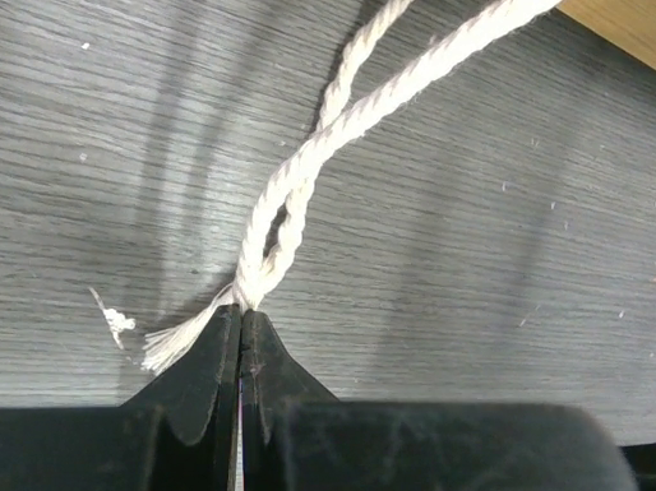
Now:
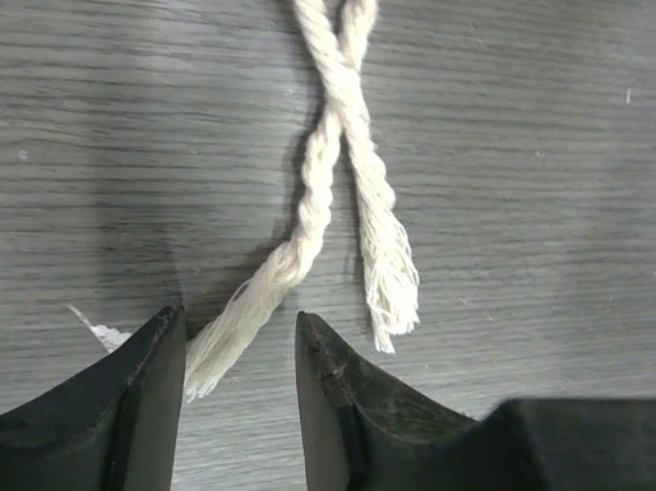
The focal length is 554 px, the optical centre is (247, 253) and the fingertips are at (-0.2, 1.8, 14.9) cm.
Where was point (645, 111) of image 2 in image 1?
[514, 199]
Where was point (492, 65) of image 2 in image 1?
[417, 148]
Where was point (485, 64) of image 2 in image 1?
[413, 146]
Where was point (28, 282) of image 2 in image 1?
[62, 262]
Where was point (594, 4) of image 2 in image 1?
[482, 118]
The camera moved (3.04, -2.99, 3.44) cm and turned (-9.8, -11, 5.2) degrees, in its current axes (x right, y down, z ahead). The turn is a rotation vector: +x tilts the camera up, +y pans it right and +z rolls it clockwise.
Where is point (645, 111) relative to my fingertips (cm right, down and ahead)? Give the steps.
Same point in image 1: (514, 199)
Lens distortion: small
Without the rotation = (514, 199) rotated by (9.8, 11, -5.2) degrees = (663, 53)
Parallax in y = 53 - 111 = -58 px
Pixels from centre = 53 - 253 = -200 px
Depth = (focal length * move down - pixels from centre * move ahead) / parallax = (554 * (-2.99) - (-200) * 3.44) / (-58) = (-1656.46 - (-688)) / (-58) = -968.46 / (-58) = 16.7 cm
Right of the camera ~ 12.2 cm
Down from the camera ~ -4.4 cm
From the fingertips = (right, down, depth) - fingertips = (12.2, -4.4, 16.7) - (-0.2, 1.8, 14.9) = (12.4, -6.2, 1.8) cm
Between the fingers? no
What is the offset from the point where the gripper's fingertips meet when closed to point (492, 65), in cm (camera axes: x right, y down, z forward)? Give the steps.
Same point in image 1: (417, 148)
Lens distortion: small
Without the rotation = (417, 148) rotated by (9.8, 11, -5.2) degrees = (539, 9)
Parallax in y = 9 - 65 = -56 px
Pixels from centre = 9 - 253 = -244 px
Depth = (focal length * move down - pixels from centre * move ahead) / parallax = (554 * (-2.99) - (-244) * 3.44) / (-56) = (-1656.46 - (-839.36)) / (-56) = -817.1 / (-56) = 14.6 cm
Right of the camera = (x - centre x) * depth / focal length = (492 - 247) * 14.6 / 554 = 6.5 cm
Down from the camera = (y - centre y) * depth / focal length = (65 - 253) * 14.6 / 554 = -5.0 cm
From the fingertips = (right, down, depth) - fingertips = (6.5, -5.0, 14.6) - (-0.2, 1.8, 14.9) = (6.7, -6.8, -0.3) cm
Between the fingers? no
